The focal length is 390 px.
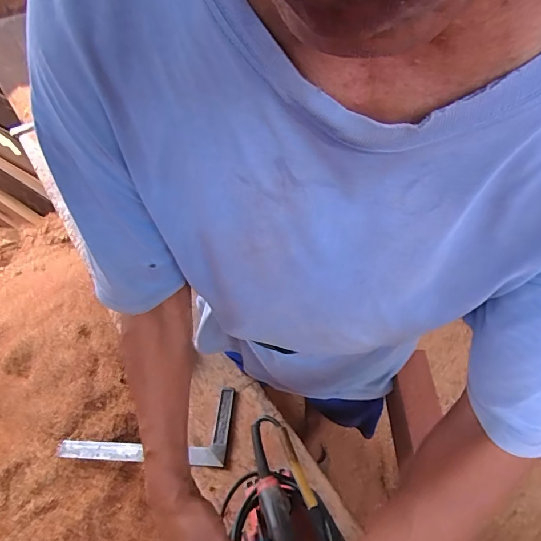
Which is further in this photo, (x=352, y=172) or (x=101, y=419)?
(x=101, y=419)

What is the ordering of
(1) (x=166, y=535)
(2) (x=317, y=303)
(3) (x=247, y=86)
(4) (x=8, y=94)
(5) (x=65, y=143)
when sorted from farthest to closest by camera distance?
(4) (x=8, y=94) > (1) (x=166, y=535) > (2) (x=317, y=303) > (5) (x=65, y=143) > (3) (x=247, y=86)

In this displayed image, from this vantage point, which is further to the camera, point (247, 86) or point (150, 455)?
point (150, 455)

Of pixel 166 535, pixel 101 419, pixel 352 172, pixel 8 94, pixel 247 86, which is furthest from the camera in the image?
pixel 8 94

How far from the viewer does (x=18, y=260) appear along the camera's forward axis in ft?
4.549

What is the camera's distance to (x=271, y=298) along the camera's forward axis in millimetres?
358

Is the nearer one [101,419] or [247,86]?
[247,86]

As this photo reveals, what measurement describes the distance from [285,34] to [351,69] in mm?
36

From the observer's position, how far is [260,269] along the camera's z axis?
0.325m

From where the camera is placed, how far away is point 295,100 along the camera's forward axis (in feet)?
0.654

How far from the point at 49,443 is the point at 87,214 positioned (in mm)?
623

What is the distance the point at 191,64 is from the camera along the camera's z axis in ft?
0.675

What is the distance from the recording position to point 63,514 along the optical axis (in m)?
0.657

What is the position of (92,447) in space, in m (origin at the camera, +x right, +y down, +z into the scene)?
(-0.313, 0.311, 0.690)

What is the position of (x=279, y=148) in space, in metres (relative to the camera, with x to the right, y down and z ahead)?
(0.006, -0.071, 0.229)

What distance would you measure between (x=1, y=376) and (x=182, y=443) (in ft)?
2.149

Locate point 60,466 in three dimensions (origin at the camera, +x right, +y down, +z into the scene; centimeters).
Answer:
(-37.3, 34.9, 69.7)

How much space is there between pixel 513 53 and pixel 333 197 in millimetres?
115

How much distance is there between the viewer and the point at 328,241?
28.5 centimetres

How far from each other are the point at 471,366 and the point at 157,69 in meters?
0.339

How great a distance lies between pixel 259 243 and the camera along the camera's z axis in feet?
0.979

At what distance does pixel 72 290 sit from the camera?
1.033 metres

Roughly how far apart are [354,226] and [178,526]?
0.361 m
